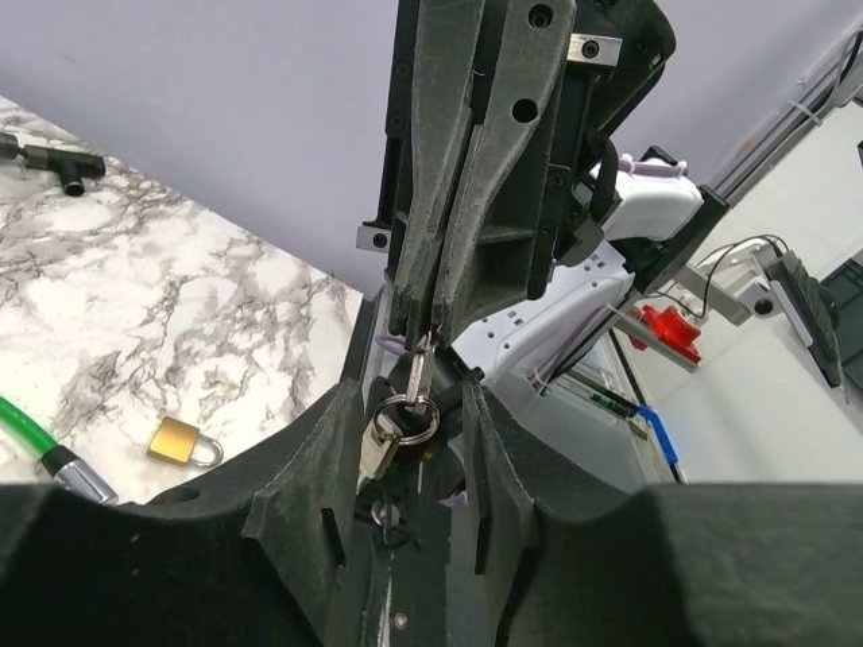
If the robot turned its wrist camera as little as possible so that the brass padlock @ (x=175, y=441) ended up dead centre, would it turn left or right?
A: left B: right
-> A
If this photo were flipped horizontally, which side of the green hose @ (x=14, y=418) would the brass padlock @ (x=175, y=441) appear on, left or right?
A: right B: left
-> B
